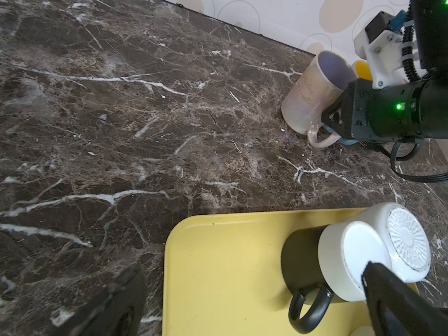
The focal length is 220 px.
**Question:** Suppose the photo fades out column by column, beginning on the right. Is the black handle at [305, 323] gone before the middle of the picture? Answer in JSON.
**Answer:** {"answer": "yes"}

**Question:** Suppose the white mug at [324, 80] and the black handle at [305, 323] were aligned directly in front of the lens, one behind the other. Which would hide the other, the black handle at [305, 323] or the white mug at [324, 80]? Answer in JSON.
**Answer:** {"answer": "the black handle"}

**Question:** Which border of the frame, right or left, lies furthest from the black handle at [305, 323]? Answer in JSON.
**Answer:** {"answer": "left"}

